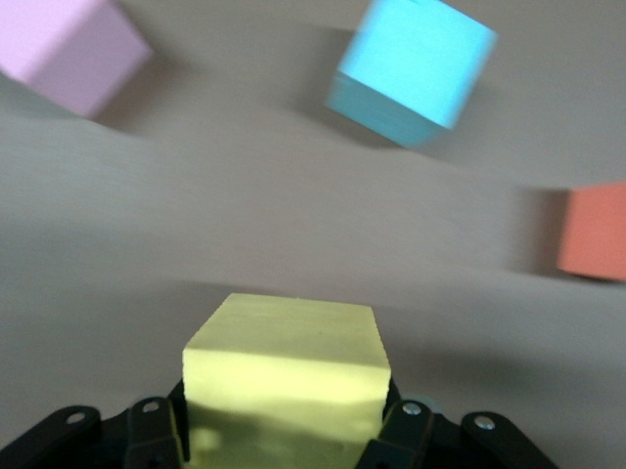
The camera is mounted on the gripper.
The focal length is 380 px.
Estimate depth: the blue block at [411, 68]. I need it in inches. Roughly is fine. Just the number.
8

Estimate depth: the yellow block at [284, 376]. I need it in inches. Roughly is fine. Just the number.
4

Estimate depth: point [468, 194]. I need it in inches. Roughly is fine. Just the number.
10

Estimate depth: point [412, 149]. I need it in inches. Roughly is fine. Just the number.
10

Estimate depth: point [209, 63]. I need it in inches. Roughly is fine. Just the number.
10

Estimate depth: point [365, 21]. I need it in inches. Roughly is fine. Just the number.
10

